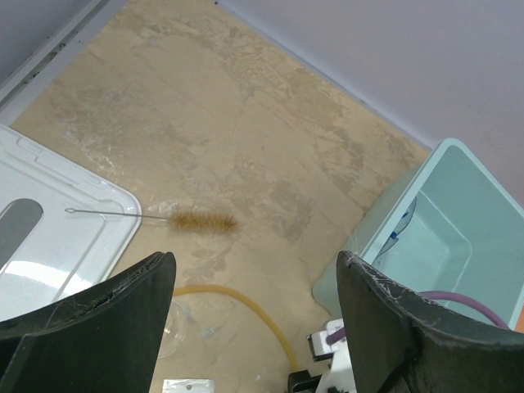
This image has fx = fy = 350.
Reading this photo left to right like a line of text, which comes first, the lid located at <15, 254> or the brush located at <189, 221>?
The lid.

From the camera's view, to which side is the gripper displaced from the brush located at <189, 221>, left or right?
Right.

